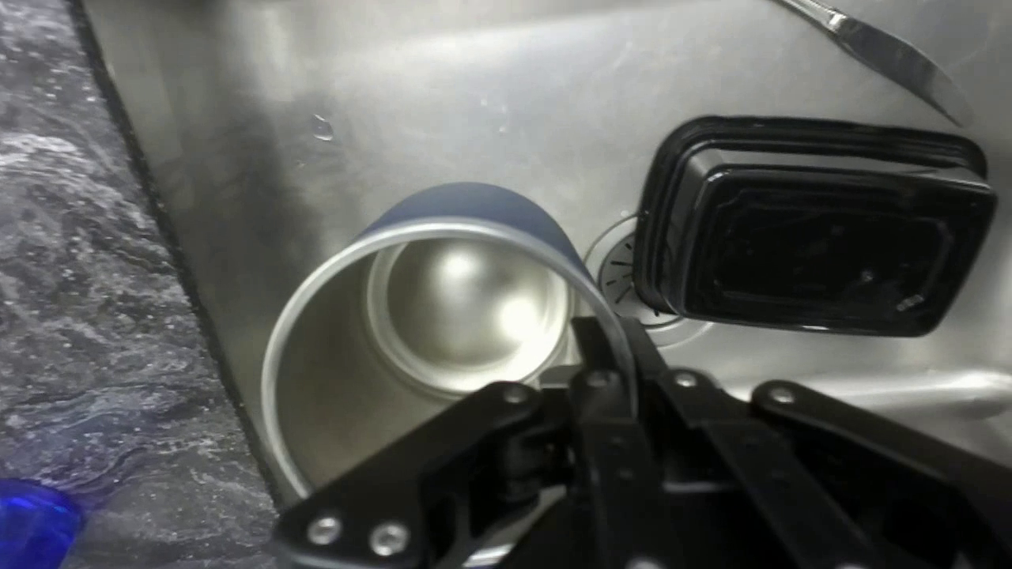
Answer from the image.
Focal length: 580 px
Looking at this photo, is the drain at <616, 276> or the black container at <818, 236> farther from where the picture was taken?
the drain
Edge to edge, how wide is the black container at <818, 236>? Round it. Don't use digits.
fourteen centimetres
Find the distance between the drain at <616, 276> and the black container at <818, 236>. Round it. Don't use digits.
fourteen centimetres
